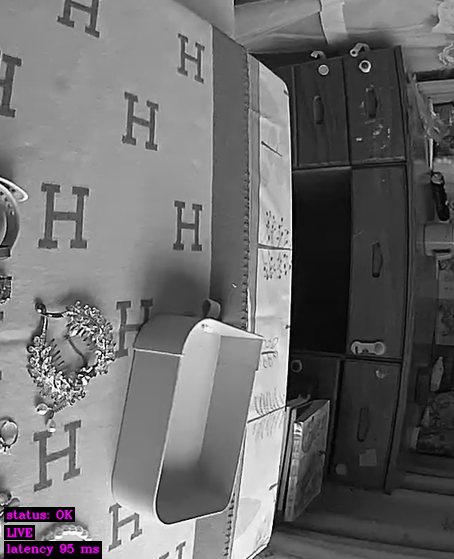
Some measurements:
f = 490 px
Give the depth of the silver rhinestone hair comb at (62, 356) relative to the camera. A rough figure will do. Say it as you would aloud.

thirty-three centimetres

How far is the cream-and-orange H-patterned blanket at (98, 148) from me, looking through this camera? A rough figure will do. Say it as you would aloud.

thirty-six centimetres

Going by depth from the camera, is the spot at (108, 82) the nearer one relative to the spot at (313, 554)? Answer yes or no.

yes

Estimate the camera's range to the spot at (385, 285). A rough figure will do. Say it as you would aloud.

one hundred twenty centimetres

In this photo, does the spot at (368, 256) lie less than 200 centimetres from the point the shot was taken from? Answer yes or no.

yes

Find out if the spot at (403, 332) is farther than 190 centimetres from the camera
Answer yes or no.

no

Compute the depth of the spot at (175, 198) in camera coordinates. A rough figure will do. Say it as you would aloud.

forty-four centimetres

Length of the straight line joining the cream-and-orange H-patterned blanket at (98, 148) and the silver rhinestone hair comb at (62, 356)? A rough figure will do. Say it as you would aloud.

sixteen centimetres

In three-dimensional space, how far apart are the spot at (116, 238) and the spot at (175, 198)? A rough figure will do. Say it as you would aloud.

nine centimetres

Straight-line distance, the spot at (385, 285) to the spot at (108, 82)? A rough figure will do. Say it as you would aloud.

ninety-nine centimetres

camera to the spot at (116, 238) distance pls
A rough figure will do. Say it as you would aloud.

thirty-seven centimetres

